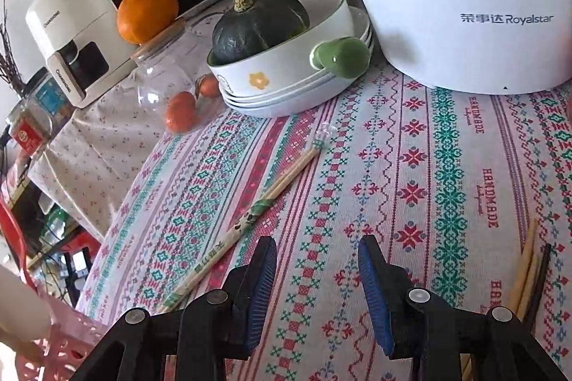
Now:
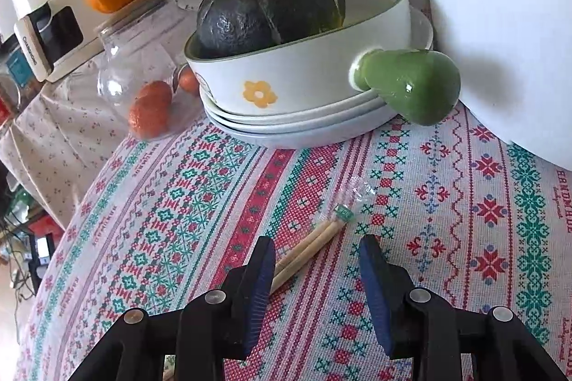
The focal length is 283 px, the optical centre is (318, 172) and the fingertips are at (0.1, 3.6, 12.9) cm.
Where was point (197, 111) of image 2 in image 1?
[217, 108]
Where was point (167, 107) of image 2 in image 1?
[193, 109]
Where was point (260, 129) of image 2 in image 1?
[263, 102]
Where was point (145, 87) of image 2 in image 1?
[174, 96]
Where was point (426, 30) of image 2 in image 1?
[364, 19]
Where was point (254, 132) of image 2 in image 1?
[260, 106]
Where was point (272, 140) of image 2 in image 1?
[272, 109]
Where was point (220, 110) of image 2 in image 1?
[235, 97]
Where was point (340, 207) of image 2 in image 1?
[316, 141]
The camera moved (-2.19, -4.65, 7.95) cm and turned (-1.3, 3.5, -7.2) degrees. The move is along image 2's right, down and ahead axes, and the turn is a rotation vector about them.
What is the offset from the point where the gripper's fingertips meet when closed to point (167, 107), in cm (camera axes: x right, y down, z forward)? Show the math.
Same point in image 1: (193, 109)
Lens distortion: too large to triangulate
Depth ≈ 23.3 cm
Right of the camera ≈ -14.2 cm
Down from the camera ≈ -6.1 cm
From the fingertips = (right, down, depth) − fingertips = (-14.2, -6.1, 23.3) − (0.1, 3.6, 12.9) = (-14.3, -9.7, 10.4) cm
Would the fingertips close on that exact spot? no
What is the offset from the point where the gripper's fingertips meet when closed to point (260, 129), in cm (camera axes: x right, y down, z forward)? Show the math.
Same point in image 1: (263, 102)
Lens distortion: too large to triangulate
Depth ≈ 14.4 cm
Right of the camera = (x − centre x) × depth ÷ focal length = (260 − 318) × 14.4 ÷ 283 = -3.0 cm
Down from the camera = (y − centre y) × depth ÷ focal length = (129 − 172) × 14.4 ÷ 283 = -2.2 cm
From the fingertips = (right, down, depth) − fingertips = (-3.0, -2.2, 14.4) − (0.1, 3.6, 12.9) = (-3.1, -5.8, 1.5) cm
Would the fingertips close on that exact spot? no
